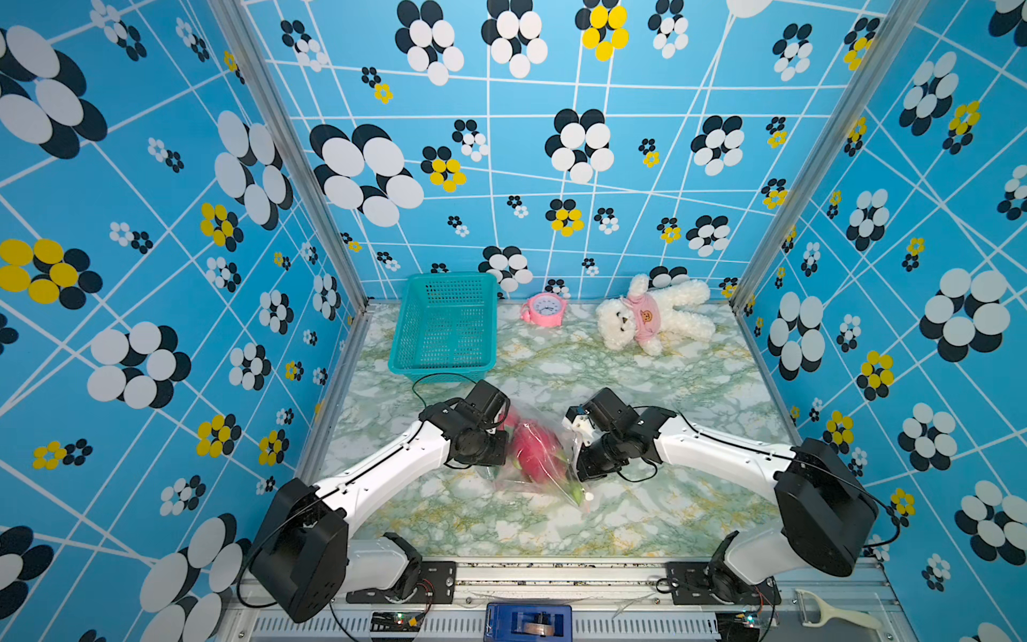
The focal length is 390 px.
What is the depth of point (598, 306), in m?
1.12
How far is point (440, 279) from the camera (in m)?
1.18
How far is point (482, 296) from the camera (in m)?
1.19
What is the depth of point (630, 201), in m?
1.02
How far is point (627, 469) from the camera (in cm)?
88.3
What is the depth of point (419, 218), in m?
1.05
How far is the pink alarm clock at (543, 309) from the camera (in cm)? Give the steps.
Opposite edges: (520, 309), (566, 309)
Actual size ≈ 13.8 cm
Size in pixels = 566 - 520 = 46 px
Distance = focal length * actual size / size in pixels = 390 * 13.8 / 46 = 117.0 cm
